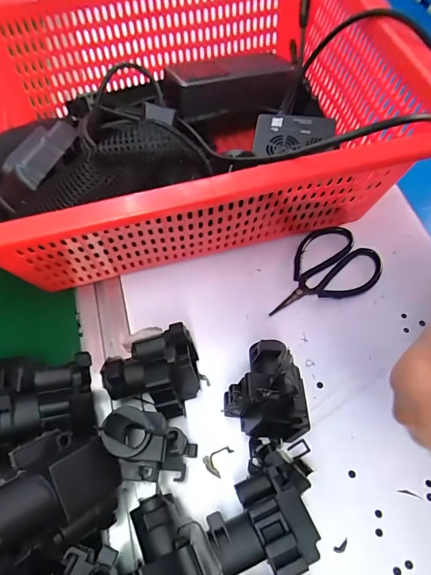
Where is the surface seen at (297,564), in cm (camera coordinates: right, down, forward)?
(4.6, 15.5, 18.7)

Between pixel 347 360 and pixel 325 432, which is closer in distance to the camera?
pixel 325 432

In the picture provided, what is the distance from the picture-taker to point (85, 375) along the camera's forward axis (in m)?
0.261

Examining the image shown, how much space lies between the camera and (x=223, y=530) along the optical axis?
0.692 feet

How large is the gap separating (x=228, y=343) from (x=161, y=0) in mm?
341

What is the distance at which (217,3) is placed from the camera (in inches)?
16.26

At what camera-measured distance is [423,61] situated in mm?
311

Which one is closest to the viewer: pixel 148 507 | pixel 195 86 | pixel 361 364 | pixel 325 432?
pixel 148 507

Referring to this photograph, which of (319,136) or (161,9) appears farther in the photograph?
(161,9)

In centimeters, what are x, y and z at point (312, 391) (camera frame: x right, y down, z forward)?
(7.8, 8.6, 29.2)

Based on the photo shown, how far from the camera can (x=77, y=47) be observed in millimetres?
417

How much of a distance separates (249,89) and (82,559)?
41.9cm

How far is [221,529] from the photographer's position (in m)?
0.211

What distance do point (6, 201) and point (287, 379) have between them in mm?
254

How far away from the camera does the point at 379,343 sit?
0.314 metres

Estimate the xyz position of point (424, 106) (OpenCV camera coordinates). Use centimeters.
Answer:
(15.8, -13.3, 30.7)

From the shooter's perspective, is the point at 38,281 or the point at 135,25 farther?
the point at 135,25

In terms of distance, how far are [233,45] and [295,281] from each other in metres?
0.274

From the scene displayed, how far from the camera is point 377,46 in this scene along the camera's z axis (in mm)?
347

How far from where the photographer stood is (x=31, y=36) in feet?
1.316

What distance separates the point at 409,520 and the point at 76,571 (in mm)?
221

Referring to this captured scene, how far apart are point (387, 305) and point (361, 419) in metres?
0.110

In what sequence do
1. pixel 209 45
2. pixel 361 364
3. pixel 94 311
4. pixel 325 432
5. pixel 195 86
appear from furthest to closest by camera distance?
pixel 209 45 > pixel 195 86 > pixel 94 311 > pixel 361 364 > pixel 325 432
